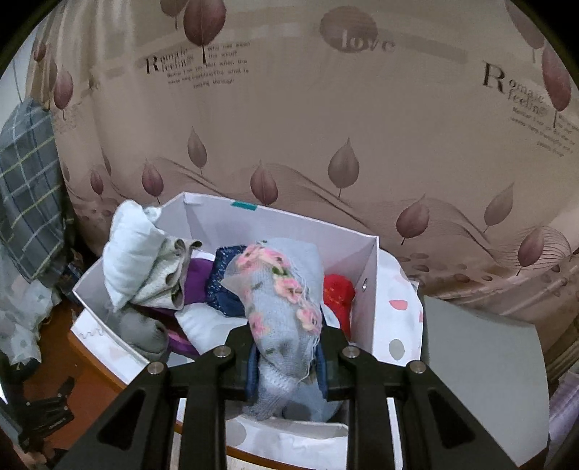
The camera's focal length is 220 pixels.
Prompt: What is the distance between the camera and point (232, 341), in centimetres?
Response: roughly 8.7cm

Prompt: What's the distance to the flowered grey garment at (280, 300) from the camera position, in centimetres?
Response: roughly 8.9cm

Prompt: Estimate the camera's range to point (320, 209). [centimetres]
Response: roughly 42.6cm

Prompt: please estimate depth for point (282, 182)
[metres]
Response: roughly 0.408m

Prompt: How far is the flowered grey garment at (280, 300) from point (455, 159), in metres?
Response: roughly 0.344m

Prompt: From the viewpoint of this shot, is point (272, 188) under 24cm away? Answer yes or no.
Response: no

